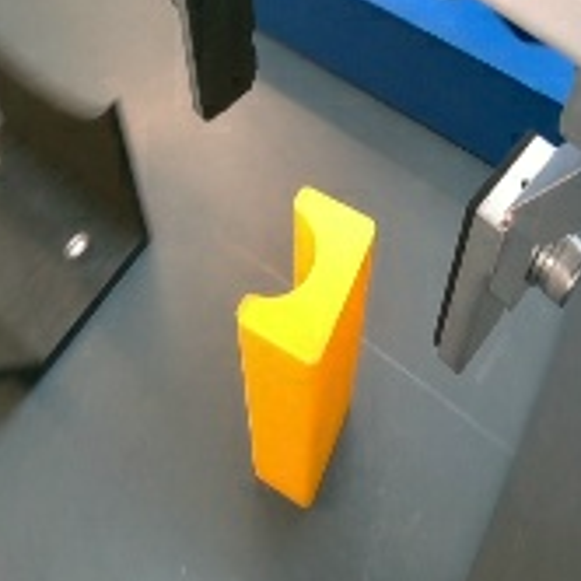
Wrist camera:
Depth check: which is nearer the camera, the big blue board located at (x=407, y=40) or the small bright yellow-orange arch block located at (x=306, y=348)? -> The small bright yellow-orange arch block
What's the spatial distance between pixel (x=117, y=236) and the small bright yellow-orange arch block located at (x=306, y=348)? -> 17.5 cm
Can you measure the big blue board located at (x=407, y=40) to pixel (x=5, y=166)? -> 24.4 cm
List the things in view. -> A yellow-orange notched block, gripper fingers, a dark bracket-like part, a blue object and a grey surface.
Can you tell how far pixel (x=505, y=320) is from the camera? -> 28.8 cm
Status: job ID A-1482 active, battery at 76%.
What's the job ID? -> A-1482
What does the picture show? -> A bright yellow-orange block with a curved notch stands upright on a grey surface between the fingers of a gripper.
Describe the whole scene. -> A yellow-orange block with a rounded cutout stands on end on a dark grey surface. Dark and metallic gripper parts reach in from the top and right, and a dark panel with a shiny round fastener or hole is at the left. A large blue object sits at the upper right.
